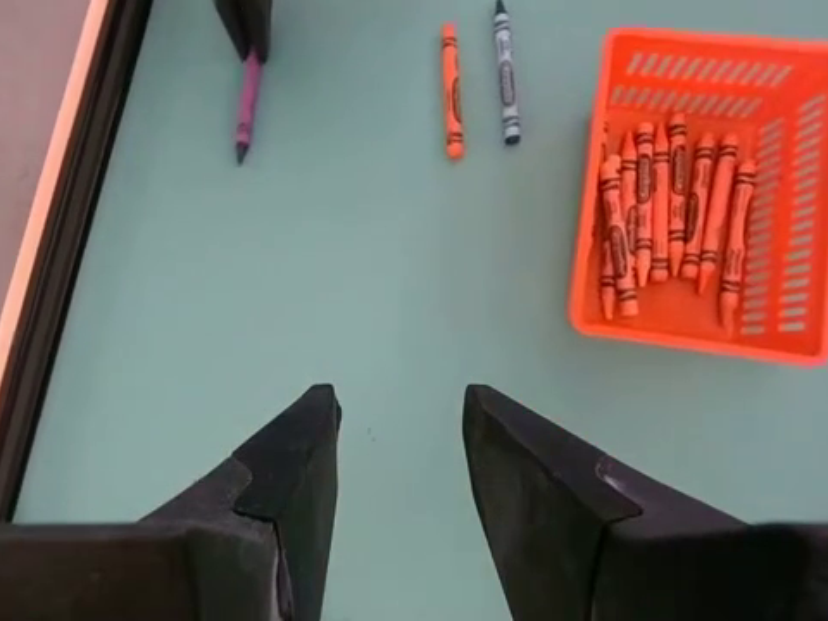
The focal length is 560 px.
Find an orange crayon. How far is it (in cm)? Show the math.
Location: (728, 147)
Edge pixels: (703, 291), (731, 133)
Apparent span = sqrt((731 - 703)^2 + (291 - 133)^2) = 160 px
Real span ≈ 9.0 cm
Distance from the camera = focal length * real span / apparent span = 560 * 9.0 / 160 = 31.5 cm
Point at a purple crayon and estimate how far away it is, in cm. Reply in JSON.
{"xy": [252, 69], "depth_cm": 34.4}
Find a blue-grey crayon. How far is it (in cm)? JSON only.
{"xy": [506, 49], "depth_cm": 32.7}
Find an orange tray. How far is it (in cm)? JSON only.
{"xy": [754, 87], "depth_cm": 28.5}
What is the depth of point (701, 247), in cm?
30.1
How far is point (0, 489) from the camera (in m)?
0.32
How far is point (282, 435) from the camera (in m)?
0.08
